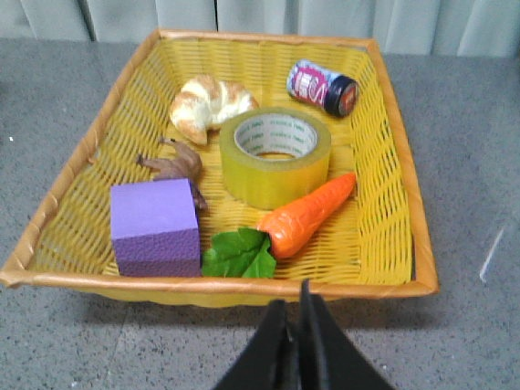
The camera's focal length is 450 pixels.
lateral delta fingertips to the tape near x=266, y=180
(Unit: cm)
For the tape near x=266, y=180: 2.5 cm to the left.
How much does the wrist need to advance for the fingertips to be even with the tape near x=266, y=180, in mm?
290 mm.
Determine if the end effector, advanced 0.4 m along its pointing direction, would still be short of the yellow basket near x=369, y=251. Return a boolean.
false
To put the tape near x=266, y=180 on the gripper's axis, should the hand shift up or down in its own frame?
In the gripper's own frame, pointing straight at the tape near x=266, y=180 requires the gripper to move down.
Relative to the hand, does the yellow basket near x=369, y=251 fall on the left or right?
right
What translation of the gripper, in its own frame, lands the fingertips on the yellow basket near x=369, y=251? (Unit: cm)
In the end effector's own frame, reaching the yellow basket near x=369, y=251 takes a move of 6.3 cm to the right, 9.6 cm down and 24.5 cm forward.
